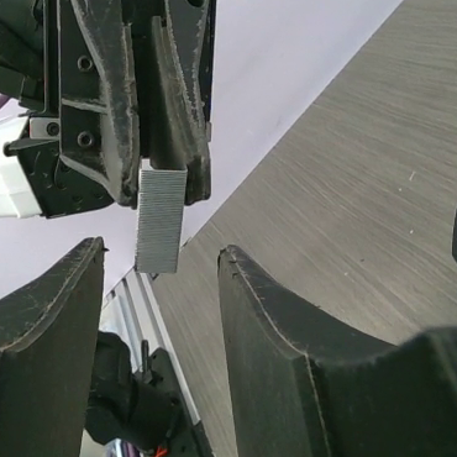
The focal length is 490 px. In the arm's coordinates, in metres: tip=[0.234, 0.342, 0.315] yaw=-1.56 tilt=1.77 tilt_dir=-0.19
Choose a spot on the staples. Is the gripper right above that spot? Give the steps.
Staples: pixel (159, 222)
Spot straight below the gripper: right of the image
Error right in the image ≈ 0.012 m, ignoring height (the point only appears left of the landing spot because of the viewpoint)
Error up in the image ≈ -0.007 m
Image right, in the arm's axes = (cos(yaw), sin(yaw)) = (cos(-1.56), sin(-1.56)) = (0.011, -1.000)
Image up, in the arm's axes = (-sin(yaw), cos(yaw)) = (1.000, 0.011)
Move = error right * image right + error up * image up = 0.012 * (0.011, -1.000) + (-0.007) * (1.000, 0.011) = (-0.007, -0.012) m
New position = tip + move = (0.234, 0.342) + (-0.007, -0.012) = (0.227, 0.330) m
Length of the move = sqrt((-0.007)^2 + (-0.012)^2) = 0.014 m
Lined up (within 0.02 m)? 0.014 < 0.02, so yes
